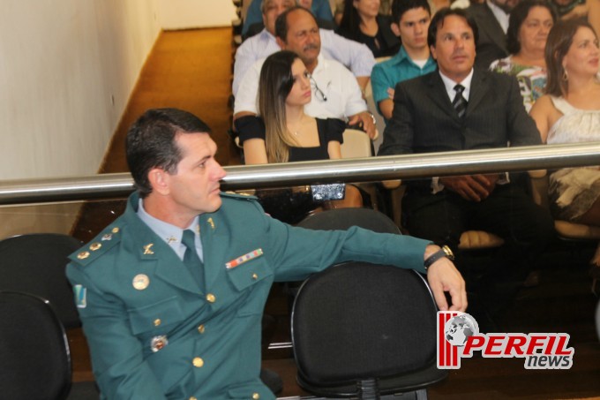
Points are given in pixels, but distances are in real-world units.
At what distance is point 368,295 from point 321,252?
0.17 m

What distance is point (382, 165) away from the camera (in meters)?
2.69

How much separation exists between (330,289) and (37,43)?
2603 mm

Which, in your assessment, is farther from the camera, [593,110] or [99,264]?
[593,110]

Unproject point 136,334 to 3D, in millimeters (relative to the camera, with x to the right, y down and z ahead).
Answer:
(-394, 323, 2123)

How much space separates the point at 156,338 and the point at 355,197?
849mm

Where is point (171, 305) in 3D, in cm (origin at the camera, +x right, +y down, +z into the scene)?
(-32, 26, 217)

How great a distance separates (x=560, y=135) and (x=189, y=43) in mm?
6394

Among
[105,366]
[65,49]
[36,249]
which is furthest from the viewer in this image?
[65,49]

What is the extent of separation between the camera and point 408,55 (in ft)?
15.2

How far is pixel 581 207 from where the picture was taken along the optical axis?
2.93 metres

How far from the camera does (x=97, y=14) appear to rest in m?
6.04

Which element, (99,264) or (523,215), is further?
(523,215)

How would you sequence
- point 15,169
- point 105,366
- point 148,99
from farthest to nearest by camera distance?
point 148,99 > point 15,169 > point 105,366

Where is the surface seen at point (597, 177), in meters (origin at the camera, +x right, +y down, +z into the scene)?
(0.98, -0.07, 2.89)

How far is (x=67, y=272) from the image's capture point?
2145 mm

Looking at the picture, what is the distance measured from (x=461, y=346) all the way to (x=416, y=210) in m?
0.49

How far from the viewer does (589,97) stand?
13.9ft

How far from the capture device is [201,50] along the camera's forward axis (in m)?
9.36

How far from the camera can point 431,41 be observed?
14.0 ft

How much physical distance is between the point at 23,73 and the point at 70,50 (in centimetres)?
113

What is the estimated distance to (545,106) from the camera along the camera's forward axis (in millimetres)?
4121

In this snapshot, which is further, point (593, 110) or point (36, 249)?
point (593, 110)
